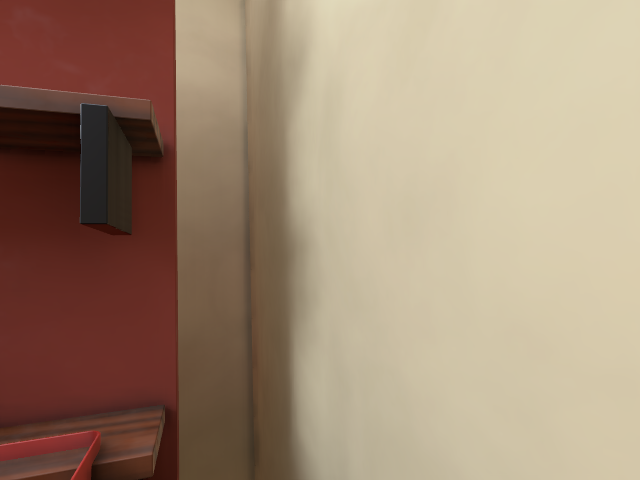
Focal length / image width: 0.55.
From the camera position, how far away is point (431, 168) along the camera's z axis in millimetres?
342

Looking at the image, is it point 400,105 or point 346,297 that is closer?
point 400,105

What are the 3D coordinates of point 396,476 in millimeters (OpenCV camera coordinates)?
(87, 268, 410)

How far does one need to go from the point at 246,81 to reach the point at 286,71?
2.643 ft

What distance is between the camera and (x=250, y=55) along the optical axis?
58.21 inches

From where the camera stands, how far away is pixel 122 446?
0.500 metres

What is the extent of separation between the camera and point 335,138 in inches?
22.79

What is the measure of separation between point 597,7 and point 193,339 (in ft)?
4.989

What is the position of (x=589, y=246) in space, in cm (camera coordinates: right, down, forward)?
(15.2, 0.4, 20.5)

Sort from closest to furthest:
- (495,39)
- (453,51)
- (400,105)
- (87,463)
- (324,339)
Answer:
1. (495,39)
2. (453,51)
3. (400,105)
4. (87,463)
5. (324,339)

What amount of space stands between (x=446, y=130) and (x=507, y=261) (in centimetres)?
13.0

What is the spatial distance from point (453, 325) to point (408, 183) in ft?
0.493

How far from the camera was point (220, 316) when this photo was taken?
1500 mm

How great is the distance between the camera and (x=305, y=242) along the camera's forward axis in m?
0.748

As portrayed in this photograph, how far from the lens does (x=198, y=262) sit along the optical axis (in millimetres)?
1487

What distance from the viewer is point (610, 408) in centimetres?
19.5

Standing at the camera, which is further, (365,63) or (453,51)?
(365,63)

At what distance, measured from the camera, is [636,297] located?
183 mm

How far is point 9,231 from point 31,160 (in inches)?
4.85

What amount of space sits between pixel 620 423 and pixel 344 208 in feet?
1.322

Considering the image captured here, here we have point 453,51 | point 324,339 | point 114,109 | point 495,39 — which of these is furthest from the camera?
point 324,339

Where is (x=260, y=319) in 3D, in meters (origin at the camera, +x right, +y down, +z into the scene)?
(-0.216, 0.288, 1.312)

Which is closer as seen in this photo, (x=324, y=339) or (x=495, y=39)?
(x=495, y=39)
